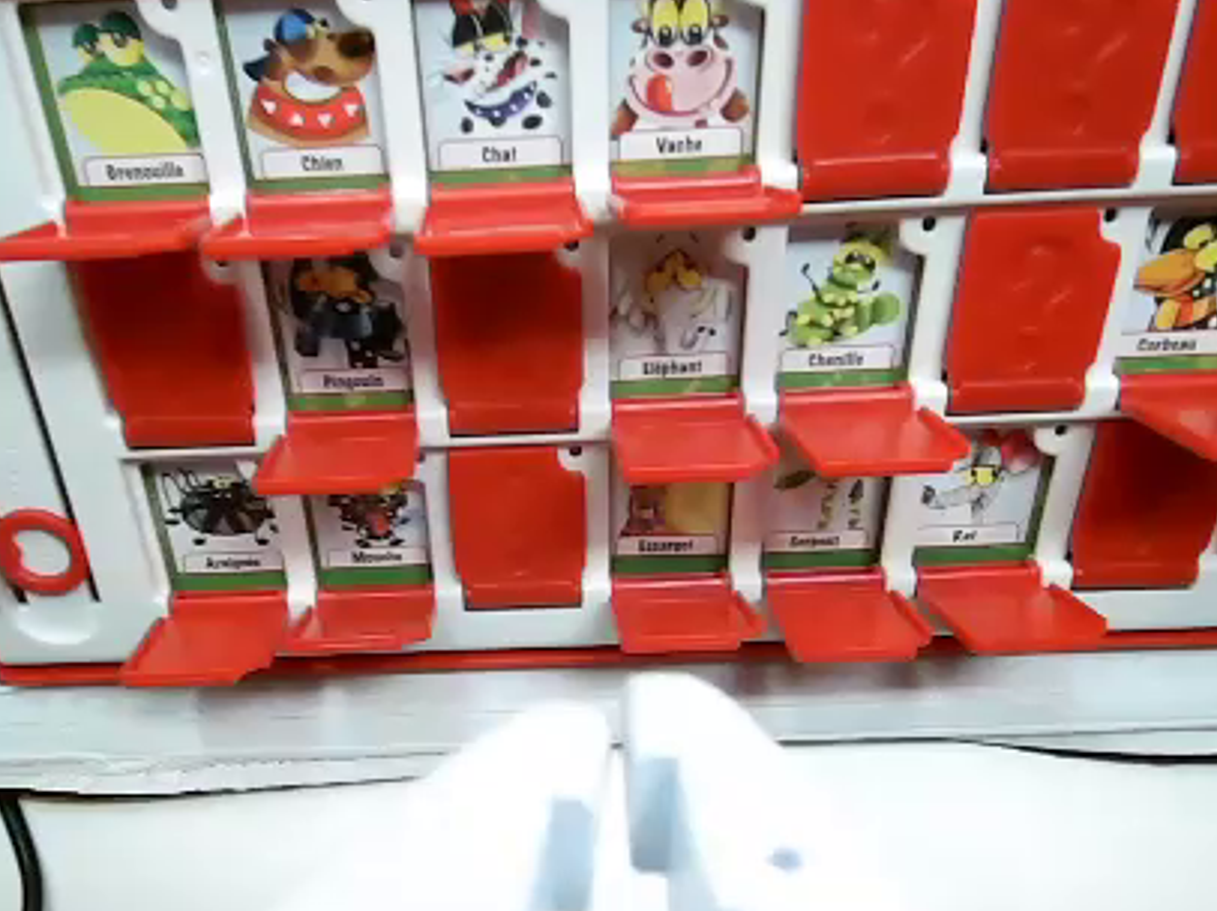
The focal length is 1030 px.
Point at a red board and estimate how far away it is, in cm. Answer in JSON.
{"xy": [1086, 1], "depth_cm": 16.5}
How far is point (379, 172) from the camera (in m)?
0.18
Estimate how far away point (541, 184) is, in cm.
18.3
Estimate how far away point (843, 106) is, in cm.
17.4
